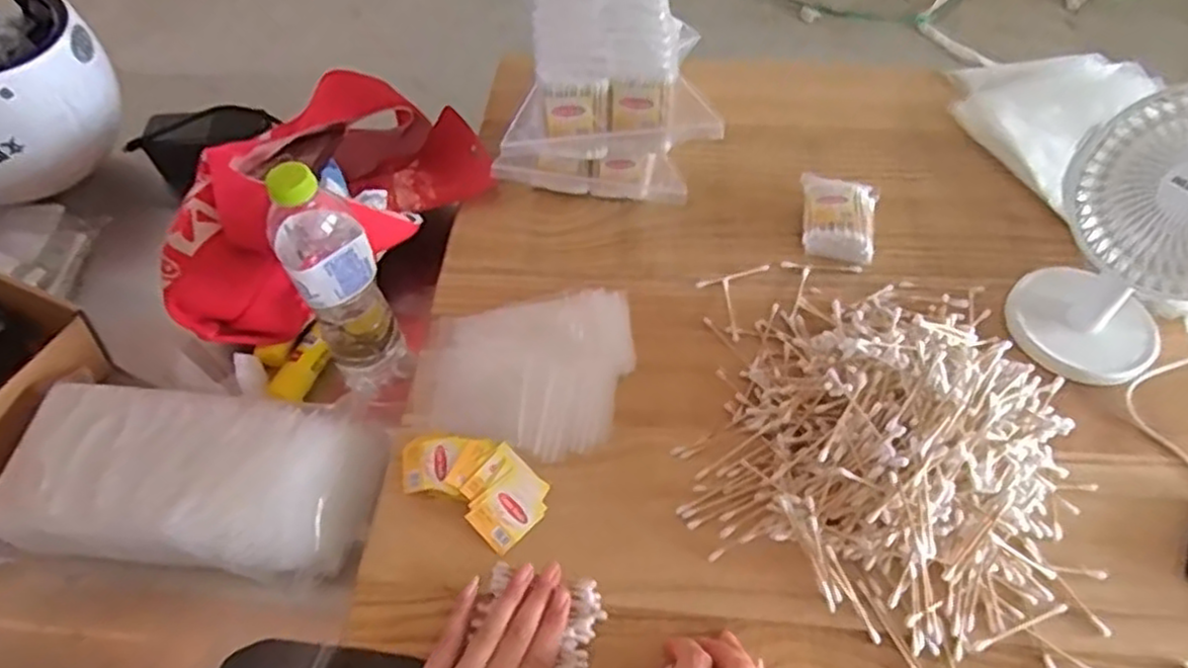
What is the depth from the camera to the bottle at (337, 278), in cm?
58.9
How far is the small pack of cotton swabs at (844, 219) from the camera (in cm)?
66.8
